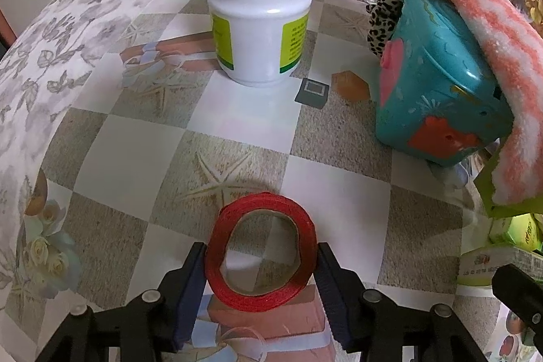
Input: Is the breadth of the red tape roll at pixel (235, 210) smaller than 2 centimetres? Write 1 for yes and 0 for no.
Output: 0
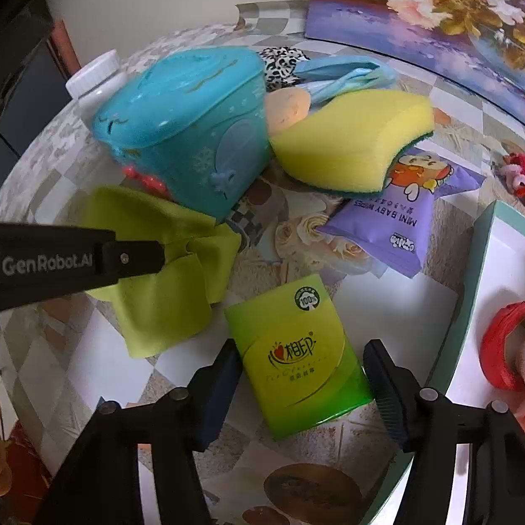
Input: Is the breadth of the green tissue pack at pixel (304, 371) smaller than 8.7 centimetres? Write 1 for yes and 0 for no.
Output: 1
